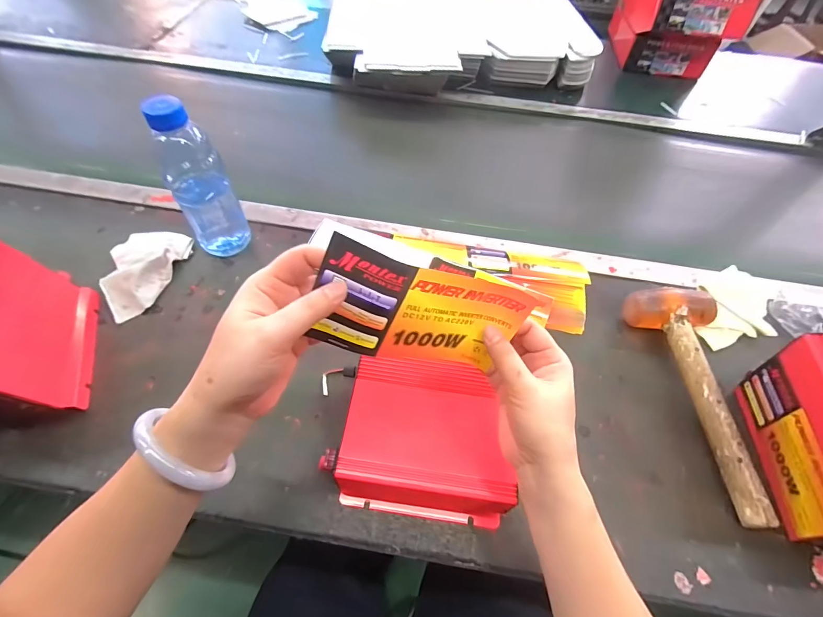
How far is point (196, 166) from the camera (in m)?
0.471
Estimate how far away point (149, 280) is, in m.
0.533
